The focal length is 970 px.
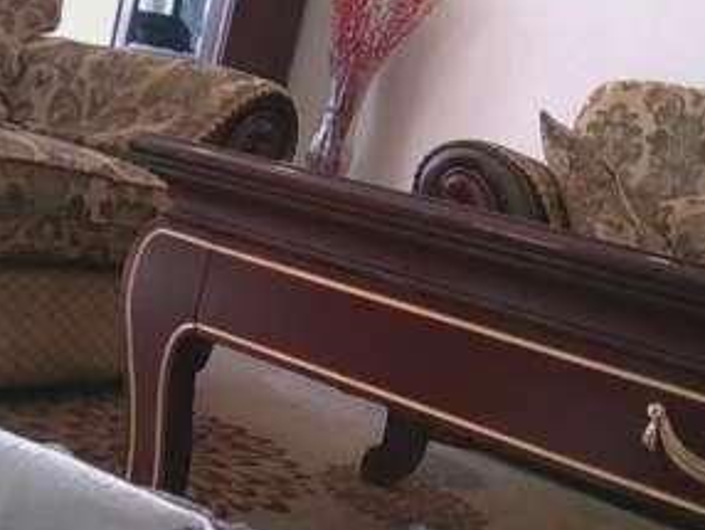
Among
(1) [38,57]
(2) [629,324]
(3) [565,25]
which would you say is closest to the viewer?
(2) [629,324]

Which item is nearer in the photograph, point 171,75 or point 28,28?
point 171,75

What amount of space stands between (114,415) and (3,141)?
55.0 centimetres

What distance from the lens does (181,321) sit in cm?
110.7

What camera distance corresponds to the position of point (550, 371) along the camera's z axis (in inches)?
35.39

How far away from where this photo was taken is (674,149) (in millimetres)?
2594

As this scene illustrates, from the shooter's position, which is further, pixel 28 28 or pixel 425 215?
pixel 28 28

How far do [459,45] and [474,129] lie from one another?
28.2 cm

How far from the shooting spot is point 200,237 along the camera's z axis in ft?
3.59

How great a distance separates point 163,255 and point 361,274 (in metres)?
0.26

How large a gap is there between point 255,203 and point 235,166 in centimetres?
4.7

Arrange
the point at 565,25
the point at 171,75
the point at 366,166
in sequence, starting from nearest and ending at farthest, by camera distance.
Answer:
the point at 171,75, the point at 565,25, the point at 366,166

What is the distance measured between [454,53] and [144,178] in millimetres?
1825

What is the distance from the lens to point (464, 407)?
940 millimetres

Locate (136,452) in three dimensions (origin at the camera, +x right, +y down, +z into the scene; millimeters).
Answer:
(-259, 225, 1130)

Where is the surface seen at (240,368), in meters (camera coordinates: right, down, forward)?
(-0.278, 0.256, 2.360)

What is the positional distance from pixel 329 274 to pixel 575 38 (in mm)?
2285

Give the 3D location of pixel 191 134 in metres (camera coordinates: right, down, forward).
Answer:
(-0.304, -0.244, 1.813)

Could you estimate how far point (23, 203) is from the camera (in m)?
1.43

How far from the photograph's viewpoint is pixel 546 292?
89.6 centimetres

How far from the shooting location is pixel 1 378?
1563 mm

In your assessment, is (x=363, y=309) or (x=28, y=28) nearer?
(x=363, y=309)

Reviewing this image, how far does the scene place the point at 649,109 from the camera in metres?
2.65
